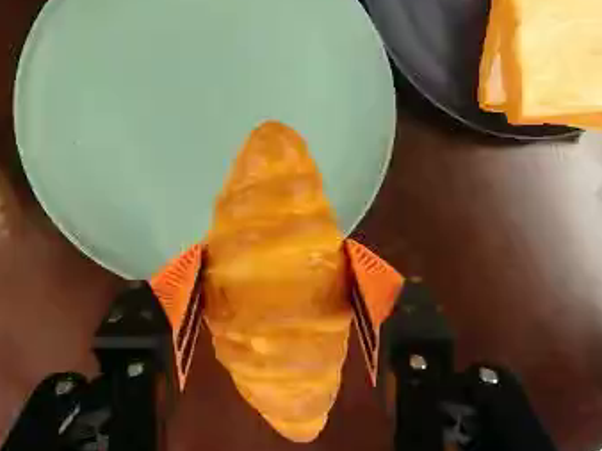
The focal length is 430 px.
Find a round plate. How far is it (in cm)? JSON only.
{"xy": [200, 31], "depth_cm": 30.3}
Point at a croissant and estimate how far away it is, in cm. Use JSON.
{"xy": [275, 293], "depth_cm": 16.7}
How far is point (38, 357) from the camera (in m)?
0.285
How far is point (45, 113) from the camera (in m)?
0.283
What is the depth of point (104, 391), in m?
0.124
